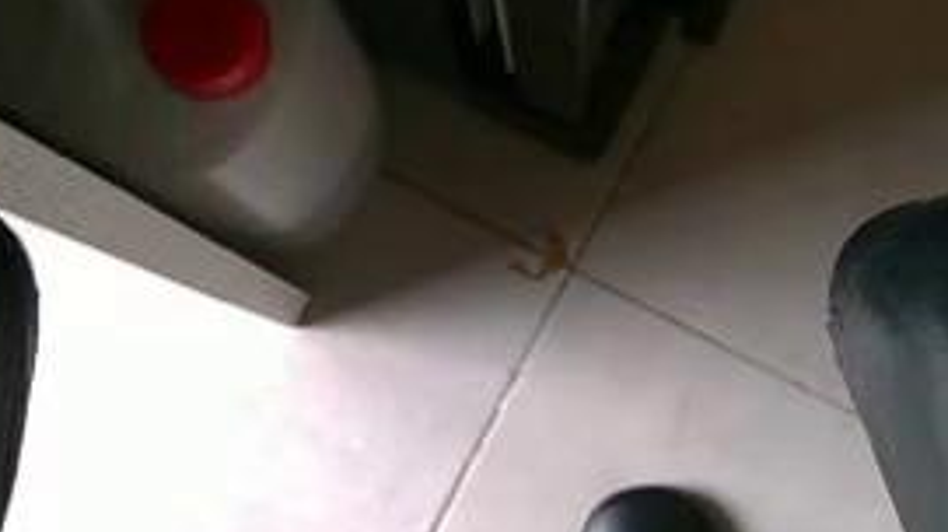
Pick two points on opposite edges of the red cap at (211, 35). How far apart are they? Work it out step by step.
Physical span: about 4.3 cm
Endpoints: (141, 35), (271, 35)
Span in pixels = 271 - 141 = 130 px
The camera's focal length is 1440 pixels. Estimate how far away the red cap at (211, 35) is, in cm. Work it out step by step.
Depth = focal length * physical span / span in pixels = 1440 * 4.3 / 130 = 47.6 cm
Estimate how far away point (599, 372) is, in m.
0.670
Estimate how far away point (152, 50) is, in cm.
47.1
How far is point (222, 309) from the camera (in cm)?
70.0
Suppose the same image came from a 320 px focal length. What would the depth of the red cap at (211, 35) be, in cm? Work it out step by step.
Depth = focal length * physical span / span in pixels = 320 * 4.3 / 130 = 10.6 cm
